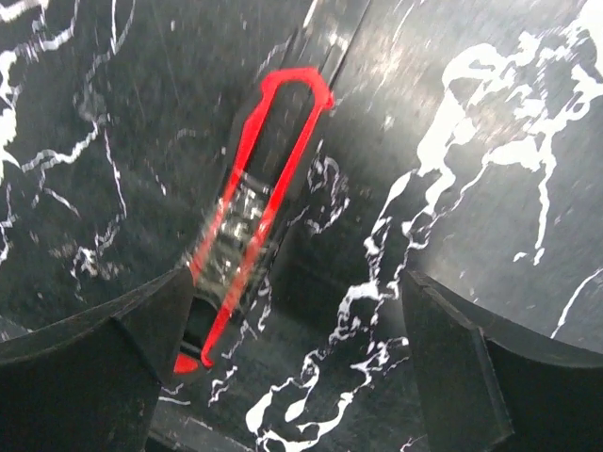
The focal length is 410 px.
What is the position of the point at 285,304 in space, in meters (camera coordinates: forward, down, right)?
(0.186, 0.036, -0.007)

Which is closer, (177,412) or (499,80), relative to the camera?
(499,80)

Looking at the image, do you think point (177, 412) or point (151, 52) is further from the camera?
point (177, 412)

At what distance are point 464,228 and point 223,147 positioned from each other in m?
0.106

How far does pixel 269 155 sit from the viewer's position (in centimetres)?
16.6

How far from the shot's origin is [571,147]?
155 mm

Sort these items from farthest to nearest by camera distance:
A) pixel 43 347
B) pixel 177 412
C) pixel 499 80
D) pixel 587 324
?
1. pixel 177 412
2. pixel 587 324
3. pixel 499 80
4. pixel 43 347

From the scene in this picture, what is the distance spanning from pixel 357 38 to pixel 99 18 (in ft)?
0.334

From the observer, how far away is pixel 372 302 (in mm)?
181

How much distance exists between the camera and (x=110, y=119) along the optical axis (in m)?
0.173

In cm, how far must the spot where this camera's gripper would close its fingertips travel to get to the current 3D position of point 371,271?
4.4

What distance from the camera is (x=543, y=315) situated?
17.4cm

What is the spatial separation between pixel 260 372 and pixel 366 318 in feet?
0.192

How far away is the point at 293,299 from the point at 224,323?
0.032 m

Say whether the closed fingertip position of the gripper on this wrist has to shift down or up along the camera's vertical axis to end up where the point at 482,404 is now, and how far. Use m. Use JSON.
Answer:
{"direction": "down", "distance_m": 0.017}

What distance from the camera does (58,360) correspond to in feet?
0.243

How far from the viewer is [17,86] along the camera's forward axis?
0.174 m

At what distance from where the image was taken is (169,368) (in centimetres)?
13.2

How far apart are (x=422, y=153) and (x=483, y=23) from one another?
5.2cm

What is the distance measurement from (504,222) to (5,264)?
0.228 metres

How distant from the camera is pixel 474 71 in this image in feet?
0.500

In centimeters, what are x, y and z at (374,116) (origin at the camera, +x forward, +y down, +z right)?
(16.1, -4.3, 2.9)

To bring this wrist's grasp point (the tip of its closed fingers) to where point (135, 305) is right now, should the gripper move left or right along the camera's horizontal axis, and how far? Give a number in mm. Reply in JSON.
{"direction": "left", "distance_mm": 40}

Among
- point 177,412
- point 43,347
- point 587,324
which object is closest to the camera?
point 43,347

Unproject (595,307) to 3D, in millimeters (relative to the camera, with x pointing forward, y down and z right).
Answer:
(171, 35, 128)

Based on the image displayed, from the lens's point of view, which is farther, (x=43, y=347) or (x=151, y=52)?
(x=151, y=52)

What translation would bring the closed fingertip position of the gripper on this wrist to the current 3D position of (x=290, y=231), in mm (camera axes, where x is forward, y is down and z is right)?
(28, -17, -2)
